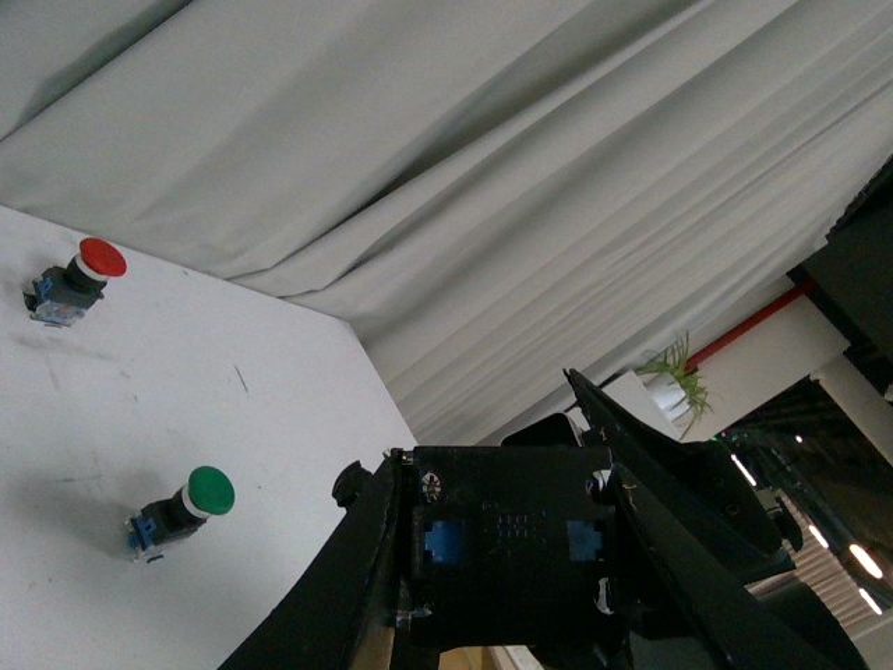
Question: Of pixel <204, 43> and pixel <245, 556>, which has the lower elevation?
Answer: pixel <245, 556>

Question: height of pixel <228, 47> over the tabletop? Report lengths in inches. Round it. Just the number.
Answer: 10

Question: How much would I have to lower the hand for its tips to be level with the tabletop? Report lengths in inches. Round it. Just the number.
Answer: 12

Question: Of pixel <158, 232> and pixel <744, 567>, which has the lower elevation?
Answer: pixel <158, 232>

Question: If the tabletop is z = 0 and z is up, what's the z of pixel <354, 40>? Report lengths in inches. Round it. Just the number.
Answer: 13

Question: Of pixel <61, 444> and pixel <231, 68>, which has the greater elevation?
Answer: pixel <231, 68>

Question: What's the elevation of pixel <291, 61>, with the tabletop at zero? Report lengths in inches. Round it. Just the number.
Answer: 11

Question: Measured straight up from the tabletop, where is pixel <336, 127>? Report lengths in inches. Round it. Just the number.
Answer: 10

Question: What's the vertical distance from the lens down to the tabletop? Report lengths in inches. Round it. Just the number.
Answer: 14

